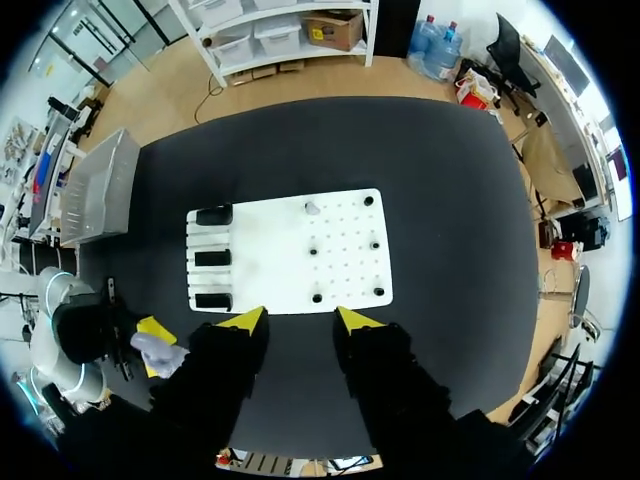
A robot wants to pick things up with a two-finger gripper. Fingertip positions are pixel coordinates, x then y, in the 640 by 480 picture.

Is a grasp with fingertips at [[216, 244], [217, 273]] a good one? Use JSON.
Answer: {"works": true}

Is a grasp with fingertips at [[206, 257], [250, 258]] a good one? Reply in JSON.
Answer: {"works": false, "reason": "finger_hits_object"}

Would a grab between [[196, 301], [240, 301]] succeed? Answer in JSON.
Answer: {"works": true}

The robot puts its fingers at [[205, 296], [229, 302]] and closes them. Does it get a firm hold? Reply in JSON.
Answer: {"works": false, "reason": "too_narrow"}

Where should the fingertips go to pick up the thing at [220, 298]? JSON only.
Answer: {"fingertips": [[215, 285], [218, 313]]}

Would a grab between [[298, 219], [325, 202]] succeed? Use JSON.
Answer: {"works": true}

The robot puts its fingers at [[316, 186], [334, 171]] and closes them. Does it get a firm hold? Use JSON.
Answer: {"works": false, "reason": "misses"}

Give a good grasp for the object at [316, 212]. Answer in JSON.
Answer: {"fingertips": [[303, 221], [322, 204]]}

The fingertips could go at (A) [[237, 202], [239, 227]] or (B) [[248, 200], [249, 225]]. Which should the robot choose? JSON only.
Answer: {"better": "A", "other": "slips"}

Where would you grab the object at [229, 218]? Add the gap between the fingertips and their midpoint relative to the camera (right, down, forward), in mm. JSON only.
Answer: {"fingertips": [[218, 233], [220, 201]], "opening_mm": 47, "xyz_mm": [-127, -23, 288]}

